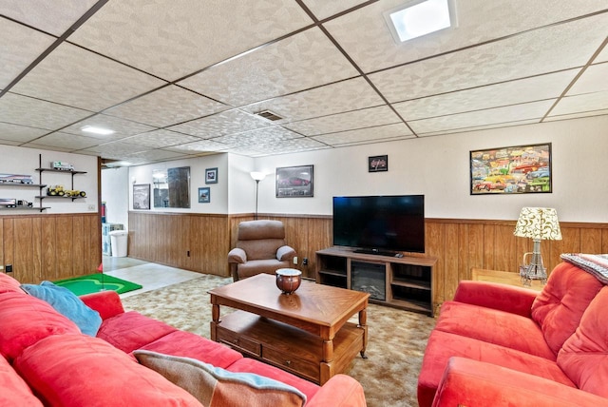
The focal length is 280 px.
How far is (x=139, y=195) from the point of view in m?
6.35

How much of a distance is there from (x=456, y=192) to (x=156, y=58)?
348 centimetres

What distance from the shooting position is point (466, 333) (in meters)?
1.85

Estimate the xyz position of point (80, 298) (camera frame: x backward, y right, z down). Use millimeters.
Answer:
(-2102, -1663, 703)

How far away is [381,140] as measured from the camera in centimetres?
396

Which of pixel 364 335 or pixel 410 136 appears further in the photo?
pixel 410 136

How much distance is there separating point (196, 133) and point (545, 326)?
12.2 feet

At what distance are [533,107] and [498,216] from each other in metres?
1.30

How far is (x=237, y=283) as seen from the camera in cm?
278

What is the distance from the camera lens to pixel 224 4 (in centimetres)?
121

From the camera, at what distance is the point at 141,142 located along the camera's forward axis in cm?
400

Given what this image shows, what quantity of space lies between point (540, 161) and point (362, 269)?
2376mm

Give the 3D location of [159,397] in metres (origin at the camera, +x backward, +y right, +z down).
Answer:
(-0.66, -0.34, 0.45)

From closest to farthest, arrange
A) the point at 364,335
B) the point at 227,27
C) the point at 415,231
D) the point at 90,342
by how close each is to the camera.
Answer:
the point at 90,342, the point at 227,27, the point at 364,335, the point at 415,231

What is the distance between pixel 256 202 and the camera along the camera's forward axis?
17.8 ft

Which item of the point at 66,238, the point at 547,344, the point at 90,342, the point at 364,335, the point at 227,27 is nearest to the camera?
the point at 90,342

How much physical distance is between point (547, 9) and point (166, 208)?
6.13 meters

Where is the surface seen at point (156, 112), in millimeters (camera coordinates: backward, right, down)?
(-2672, -1396, -858)

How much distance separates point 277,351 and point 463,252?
8.81 ft

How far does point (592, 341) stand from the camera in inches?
53.4

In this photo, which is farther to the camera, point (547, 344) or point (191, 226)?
point (191, 226)

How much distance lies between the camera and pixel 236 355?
5.37 feet
